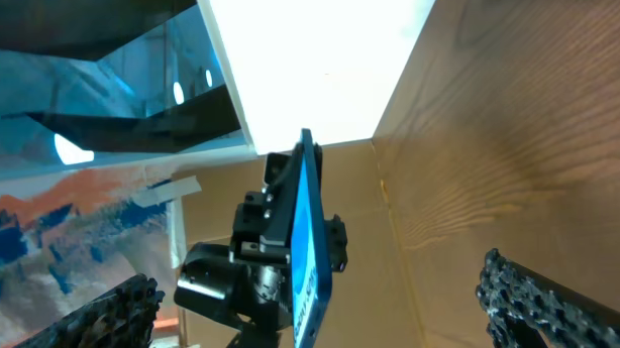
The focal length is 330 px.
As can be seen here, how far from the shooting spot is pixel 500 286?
0.266 feet

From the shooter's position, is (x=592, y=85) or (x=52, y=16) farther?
(x=52, y=16)

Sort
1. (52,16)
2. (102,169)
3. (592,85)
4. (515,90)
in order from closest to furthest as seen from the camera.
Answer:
(592,85) < (515,90) < (52,16) < (102,169)

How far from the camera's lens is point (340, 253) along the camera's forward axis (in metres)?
0.277

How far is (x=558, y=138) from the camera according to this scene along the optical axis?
0.341m

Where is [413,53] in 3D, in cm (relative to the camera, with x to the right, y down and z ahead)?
(20.0, -23.3, 63.5)

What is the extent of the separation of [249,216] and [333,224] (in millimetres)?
80

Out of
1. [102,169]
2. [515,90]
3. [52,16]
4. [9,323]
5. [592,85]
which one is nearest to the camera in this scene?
[592,85]

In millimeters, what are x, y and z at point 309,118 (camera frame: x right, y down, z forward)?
(-2, -139, 824)

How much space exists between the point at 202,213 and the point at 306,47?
49.5 centimetres

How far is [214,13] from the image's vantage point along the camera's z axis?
496 millimetres

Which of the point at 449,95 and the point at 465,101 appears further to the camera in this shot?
the point at 449,95

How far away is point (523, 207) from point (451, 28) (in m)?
0.279

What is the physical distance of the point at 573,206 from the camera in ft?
1.102

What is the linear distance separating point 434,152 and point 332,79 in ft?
0.834

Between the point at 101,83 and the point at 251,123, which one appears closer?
the point at 101,83

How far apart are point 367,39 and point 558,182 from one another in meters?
0.384

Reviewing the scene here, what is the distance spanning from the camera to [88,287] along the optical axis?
74.2cm

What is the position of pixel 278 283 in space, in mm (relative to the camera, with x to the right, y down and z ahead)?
(-28, 96, 286)

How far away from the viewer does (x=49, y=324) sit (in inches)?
27.82

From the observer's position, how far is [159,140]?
2.782ft

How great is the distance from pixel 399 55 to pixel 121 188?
0.741 metres

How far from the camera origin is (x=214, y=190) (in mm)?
865
